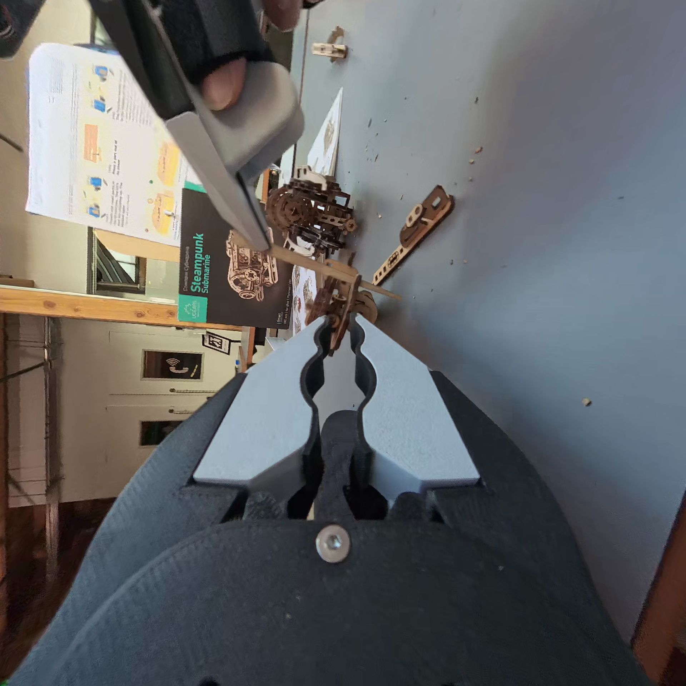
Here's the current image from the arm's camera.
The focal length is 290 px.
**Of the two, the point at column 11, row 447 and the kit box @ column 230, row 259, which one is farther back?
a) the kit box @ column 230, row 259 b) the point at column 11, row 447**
b

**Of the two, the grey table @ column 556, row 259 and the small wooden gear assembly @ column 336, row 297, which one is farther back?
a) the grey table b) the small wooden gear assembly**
b

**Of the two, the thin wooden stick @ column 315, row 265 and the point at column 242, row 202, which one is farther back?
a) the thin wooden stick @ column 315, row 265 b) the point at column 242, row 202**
a

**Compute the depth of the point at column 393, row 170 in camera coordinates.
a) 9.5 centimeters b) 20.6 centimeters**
b

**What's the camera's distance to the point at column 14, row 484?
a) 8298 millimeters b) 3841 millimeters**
b

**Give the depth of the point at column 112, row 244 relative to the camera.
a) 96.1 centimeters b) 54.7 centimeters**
b

